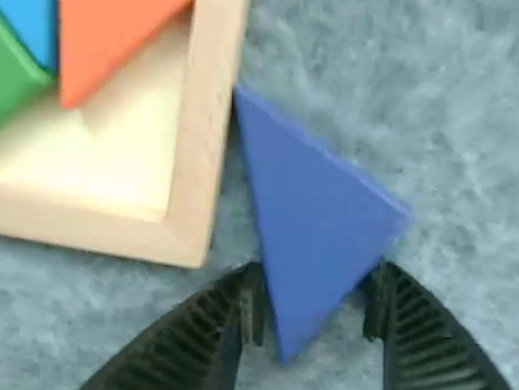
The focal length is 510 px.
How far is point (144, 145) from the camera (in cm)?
11.1
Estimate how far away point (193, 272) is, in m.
0.12
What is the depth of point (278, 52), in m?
0.11
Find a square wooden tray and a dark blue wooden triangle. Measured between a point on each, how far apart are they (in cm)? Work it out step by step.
Square wooden tray: pixel (214, 79), depth ≈ 10.1 cm
Dark blue wooden triangle: pixel (314, 211), depth ≈ 10.7 cm
Gap across the image ≈ 3.3 cm
Depth gap = 10.7 − 10.1 = 0.6 cm
Straight-line distance = √(gap across the image² + depth gap²) = √(3.3² + 0.6²) = 3.4 cm
